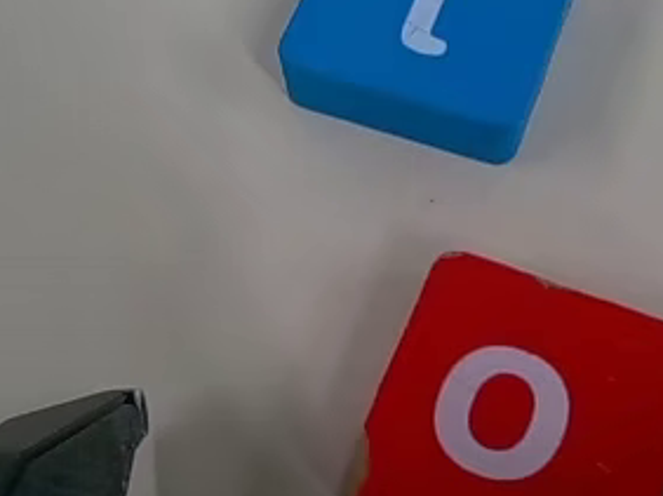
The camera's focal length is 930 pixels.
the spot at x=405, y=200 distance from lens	12.0 cm
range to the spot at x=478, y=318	10.5 cm
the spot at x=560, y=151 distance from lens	12.0 cm
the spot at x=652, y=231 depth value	11.4 cm
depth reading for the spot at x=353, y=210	12.0 cm
